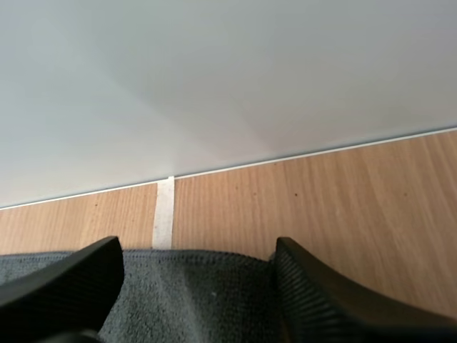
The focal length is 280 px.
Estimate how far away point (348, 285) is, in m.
0.07
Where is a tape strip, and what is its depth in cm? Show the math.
Pixel: (162, 231)
Endpoints: (161, 249), (165, 180)
Apparent size = √((165 − 161)² + (249 − 180)²) = 69 px
Physical size ≈ 3.7 cm
Depth = focal length × physical size / apparent size = 280 × 3.7 / 69 = 15.0 cm
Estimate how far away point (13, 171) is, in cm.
14.9
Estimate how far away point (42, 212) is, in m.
0.18
